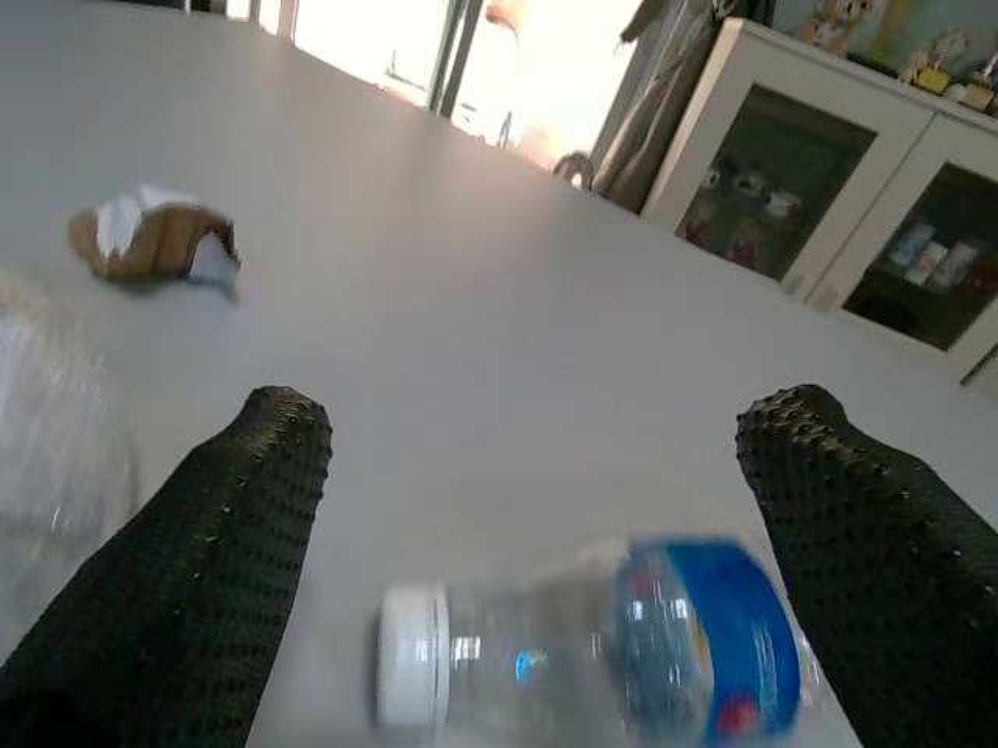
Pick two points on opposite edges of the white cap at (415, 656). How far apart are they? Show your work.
True size ≈ 1.6 cm
Edge pixels: (379, 656), (448, 656)
Size in pixels = 448 − 379 = 69 px
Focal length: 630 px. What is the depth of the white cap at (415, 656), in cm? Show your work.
Distance from the camera = focal length × true size / size in pixels = 630 × 1.6 / 69 = 14.6 cm
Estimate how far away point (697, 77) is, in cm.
123.6
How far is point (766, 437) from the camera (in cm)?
9.4
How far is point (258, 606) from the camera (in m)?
0.072
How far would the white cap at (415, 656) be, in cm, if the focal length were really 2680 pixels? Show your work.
Distance from the camera = focal length × true size / size in pixels = 2680 × 1.6 / 69 = 62.1 cm
